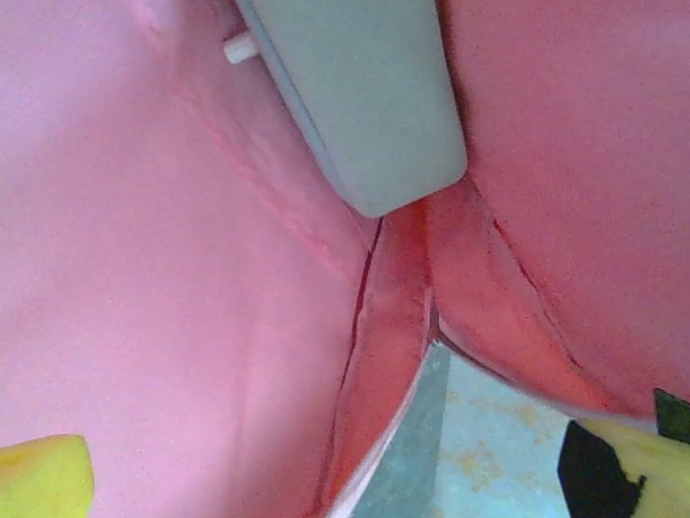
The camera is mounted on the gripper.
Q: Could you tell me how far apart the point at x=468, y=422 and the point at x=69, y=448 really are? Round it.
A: Looks like 58 cm.
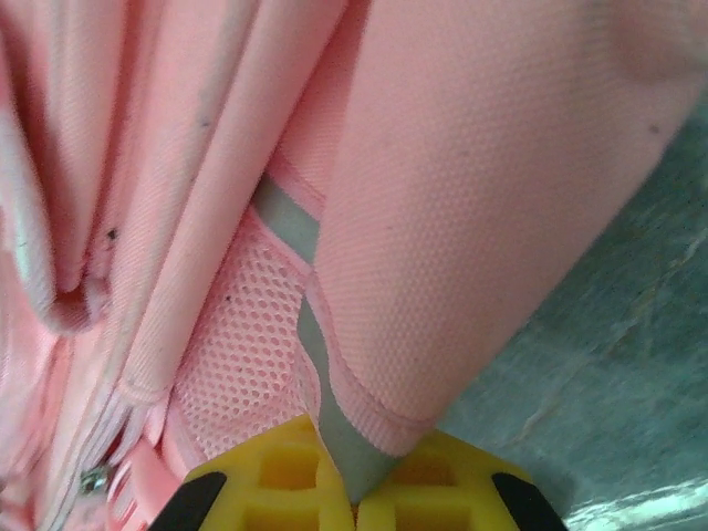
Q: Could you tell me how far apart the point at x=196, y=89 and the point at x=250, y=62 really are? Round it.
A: Looks like 1 cm.
